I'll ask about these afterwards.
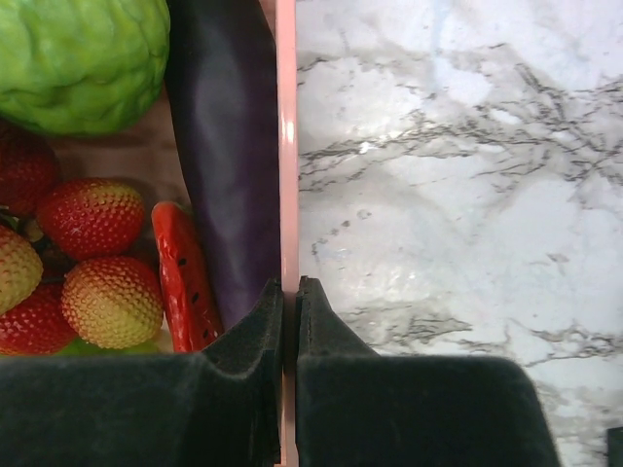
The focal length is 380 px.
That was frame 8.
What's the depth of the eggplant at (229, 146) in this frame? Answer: I'd say 150 mm.
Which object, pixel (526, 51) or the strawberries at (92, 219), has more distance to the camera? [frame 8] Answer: It's pixel (526, 51).
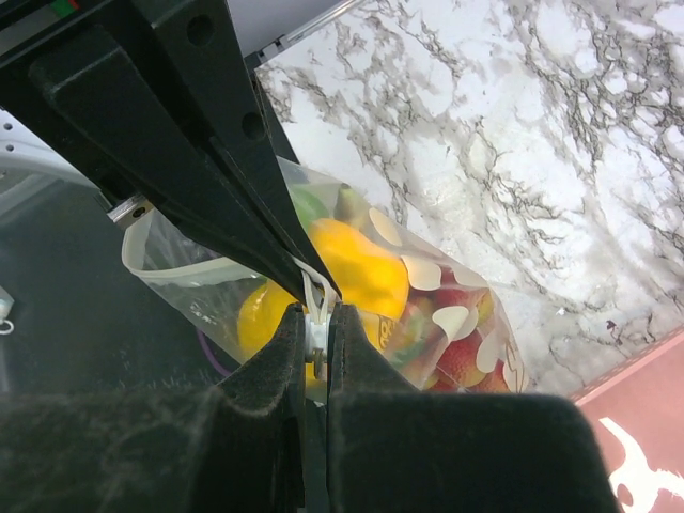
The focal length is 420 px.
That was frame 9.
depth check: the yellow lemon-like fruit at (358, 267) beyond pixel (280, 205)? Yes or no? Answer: Yes
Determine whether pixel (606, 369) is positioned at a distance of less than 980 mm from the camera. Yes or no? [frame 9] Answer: Yes
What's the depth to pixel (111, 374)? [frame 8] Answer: Roughly 32 mm from the viewpoint.
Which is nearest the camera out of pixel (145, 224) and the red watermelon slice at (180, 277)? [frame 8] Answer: The red watermelon slice at (180, 277).
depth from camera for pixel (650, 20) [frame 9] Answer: Somewhere near 466 mm.
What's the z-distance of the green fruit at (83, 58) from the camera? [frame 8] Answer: Close to 119 mm.
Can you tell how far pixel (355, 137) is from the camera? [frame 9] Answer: That's 533 mm.
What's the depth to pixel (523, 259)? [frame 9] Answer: I'd estimate 445 mm.
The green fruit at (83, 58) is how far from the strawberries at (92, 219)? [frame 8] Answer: Roughly 66 mm in a straight line.
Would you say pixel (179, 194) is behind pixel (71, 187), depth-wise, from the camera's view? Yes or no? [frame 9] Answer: No
